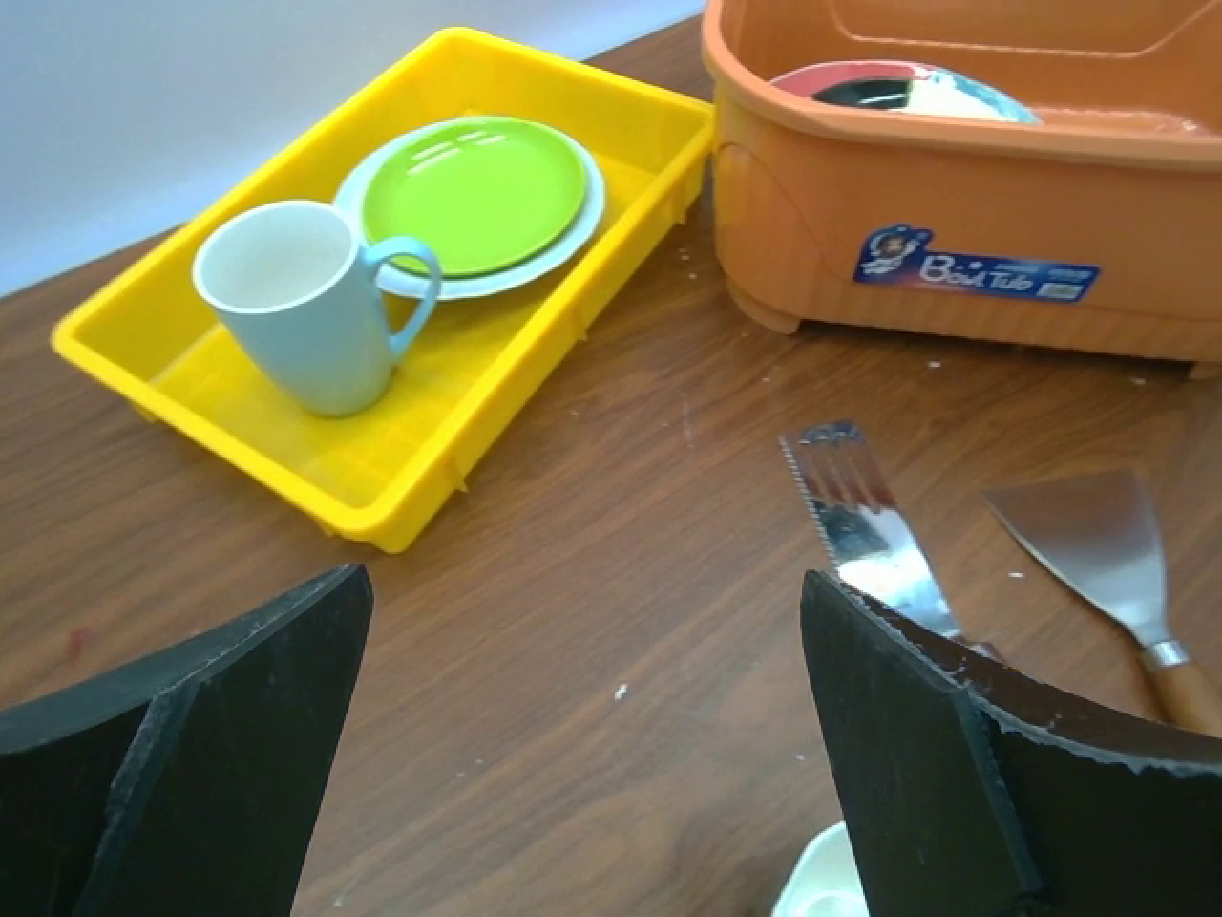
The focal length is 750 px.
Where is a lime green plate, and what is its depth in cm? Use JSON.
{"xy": [485, 190], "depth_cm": 49.5}
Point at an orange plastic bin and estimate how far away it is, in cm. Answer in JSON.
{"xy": [1096, 199], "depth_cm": 33.3}
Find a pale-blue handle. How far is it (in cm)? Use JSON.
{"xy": [379, 253], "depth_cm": 38.7}
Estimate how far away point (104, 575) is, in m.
0.401
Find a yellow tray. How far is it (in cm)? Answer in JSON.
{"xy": [371, 472], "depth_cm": 42.7}
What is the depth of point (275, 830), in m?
0.108
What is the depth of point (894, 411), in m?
0.439
